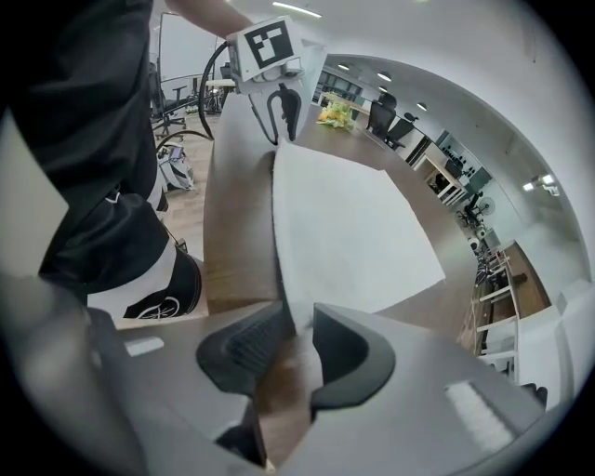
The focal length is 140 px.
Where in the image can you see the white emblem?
[158,312]

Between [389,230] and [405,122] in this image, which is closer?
[389,230]

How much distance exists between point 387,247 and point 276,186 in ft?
0.59

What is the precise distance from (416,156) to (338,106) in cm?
270.3

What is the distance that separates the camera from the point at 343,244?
0.17 meters

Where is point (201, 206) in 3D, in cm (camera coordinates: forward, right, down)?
(98.0, -79.6, -22.2)

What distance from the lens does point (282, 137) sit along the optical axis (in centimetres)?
29.1

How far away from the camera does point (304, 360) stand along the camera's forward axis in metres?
0.09

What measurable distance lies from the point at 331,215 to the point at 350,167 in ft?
0.58

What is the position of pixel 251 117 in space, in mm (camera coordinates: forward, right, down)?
(327, -143, -341)

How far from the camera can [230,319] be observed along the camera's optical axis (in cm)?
7.1

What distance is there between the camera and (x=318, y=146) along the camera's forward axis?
31.1cm

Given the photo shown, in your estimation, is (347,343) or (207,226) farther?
(207,226)

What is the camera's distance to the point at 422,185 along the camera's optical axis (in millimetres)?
439

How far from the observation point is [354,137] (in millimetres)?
472

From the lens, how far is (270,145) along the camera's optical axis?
25.2cm

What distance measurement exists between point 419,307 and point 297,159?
31.1 centimetres

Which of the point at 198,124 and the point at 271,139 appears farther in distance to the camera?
the point at 198,124
